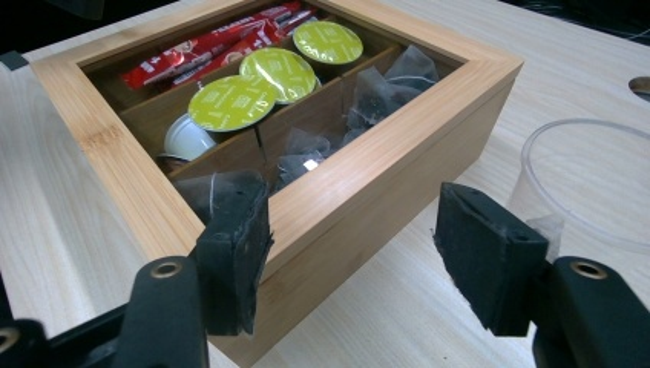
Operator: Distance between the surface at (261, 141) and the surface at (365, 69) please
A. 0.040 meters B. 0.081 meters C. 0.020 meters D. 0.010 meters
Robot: B.
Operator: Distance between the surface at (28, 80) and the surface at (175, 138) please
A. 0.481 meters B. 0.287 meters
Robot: B.
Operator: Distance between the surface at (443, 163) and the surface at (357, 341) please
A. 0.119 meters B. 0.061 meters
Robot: A.
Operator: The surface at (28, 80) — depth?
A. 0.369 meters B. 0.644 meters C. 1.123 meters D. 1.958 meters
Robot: A.
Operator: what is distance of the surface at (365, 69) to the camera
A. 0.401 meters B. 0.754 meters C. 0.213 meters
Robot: C.
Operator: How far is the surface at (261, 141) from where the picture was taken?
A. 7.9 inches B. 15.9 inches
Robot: A.
